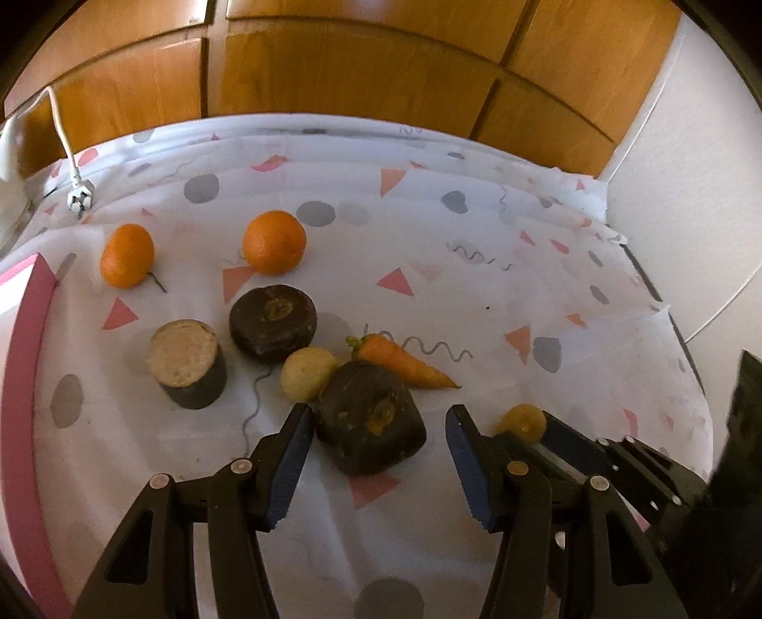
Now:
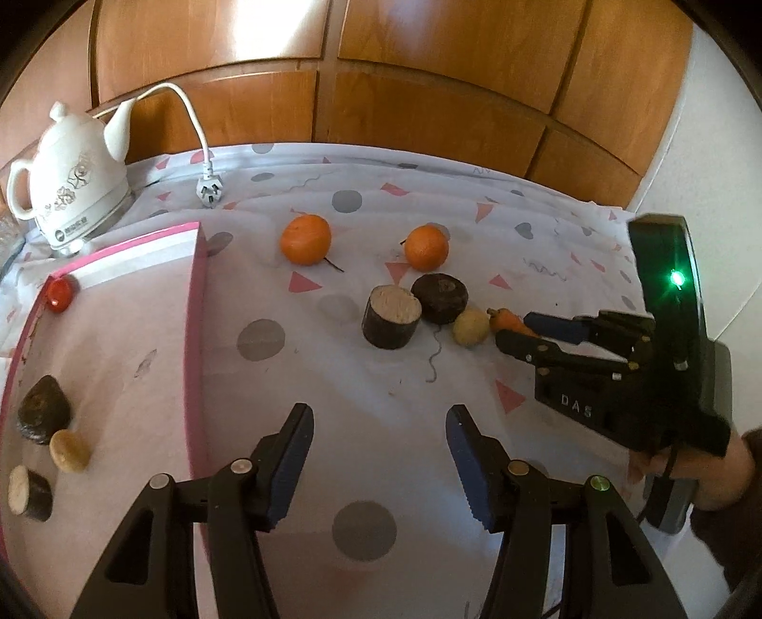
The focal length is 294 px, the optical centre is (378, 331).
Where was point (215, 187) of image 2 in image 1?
[83, 194]
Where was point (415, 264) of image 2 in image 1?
[258, 268]
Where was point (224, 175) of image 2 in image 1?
[103, 175]
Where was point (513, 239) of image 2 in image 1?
[434, 215]
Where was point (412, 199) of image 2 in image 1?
[286, 173]
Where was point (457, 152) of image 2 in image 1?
[379, 111]
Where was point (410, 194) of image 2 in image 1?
[283, 168]
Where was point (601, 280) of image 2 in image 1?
[562, 266]
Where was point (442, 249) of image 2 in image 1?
[287, 247]
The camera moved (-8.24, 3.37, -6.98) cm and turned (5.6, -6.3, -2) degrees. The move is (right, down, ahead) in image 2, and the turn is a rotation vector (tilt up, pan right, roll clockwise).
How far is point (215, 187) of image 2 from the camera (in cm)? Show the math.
Same point in image 1: (83, 194)
Lens distortion: too large to triangulate
Depth ≈ 25.9 cm
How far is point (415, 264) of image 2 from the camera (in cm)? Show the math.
Same point in image 1: (258, 268)
Lens distortion: too large to triangulate
Depth ≈ 23.6 cm
